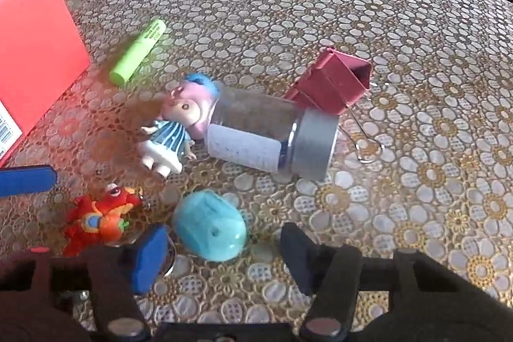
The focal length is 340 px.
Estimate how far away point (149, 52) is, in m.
0.293
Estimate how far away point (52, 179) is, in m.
0.199
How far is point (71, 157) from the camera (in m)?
0.225
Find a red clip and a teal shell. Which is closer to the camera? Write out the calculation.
Red clip: at (332, 84), depth ≈ 17.8 cm
Teal shell: at (211, 225), depth ≈ 15.6 cm
Compare the depths: 15.6 < 17.8
Answer: teal shell
